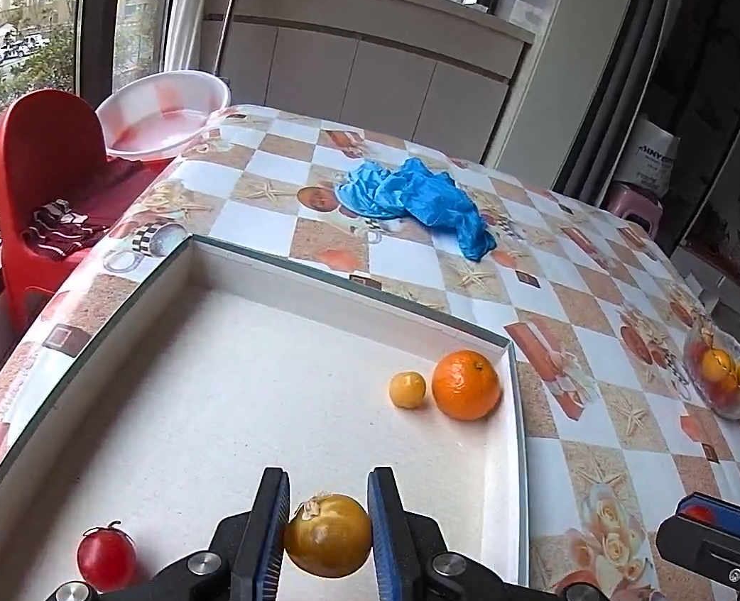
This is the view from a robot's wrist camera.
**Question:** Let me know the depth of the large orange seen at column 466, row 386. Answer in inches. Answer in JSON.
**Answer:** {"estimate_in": 9.0}

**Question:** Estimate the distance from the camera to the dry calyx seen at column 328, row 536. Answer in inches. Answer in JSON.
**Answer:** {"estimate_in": 3.8}

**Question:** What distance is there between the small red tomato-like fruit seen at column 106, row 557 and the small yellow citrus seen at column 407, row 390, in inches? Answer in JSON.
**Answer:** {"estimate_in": 6.6}

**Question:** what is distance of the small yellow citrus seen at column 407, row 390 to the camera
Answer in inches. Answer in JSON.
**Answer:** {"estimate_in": 9.1}

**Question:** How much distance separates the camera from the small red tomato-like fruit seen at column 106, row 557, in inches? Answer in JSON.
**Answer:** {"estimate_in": 4.5}

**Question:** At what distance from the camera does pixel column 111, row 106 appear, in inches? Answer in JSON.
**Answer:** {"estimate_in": 39.5}

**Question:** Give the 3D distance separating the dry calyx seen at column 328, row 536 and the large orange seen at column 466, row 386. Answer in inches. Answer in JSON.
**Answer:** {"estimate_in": 5.8}

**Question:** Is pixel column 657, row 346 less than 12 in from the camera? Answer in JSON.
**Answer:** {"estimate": false}

